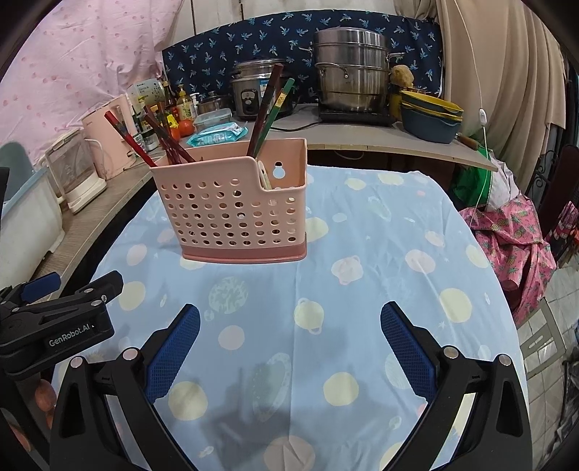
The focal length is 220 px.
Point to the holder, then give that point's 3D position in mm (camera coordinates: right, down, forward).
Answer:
(235, 214), at (-63, -33, 248)

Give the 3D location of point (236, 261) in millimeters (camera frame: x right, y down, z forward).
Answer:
(-73, 24, 294)

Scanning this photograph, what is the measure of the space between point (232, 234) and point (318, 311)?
13.8 centimetres

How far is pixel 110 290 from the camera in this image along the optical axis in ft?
0.386

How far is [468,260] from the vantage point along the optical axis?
0.882 feet

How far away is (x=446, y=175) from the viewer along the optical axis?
647mm

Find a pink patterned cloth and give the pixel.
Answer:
(514, 239)

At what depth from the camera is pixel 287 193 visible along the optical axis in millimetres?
234

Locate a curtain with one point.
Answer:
[507,80]

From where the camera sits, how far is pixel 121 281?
0.136 m

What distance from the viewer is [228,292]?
26.3 cm

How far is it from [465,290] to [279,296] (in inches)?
9.93

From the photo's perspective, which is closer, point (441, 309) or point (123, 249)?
point (441, 309)

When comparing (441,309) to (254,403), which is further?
(441,309)

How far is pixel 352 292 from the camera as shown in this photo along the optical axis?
0.831 feet

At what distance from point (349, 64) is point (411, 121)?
27.4 cm

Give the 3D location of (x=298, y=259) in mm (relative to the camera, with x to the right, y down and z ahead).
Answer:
(10, 21, 295)

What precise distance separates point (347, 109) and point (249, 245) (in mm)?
651

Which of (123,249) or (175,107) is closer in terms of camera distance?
(123,249)

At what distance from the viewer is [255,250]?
0.287 metres
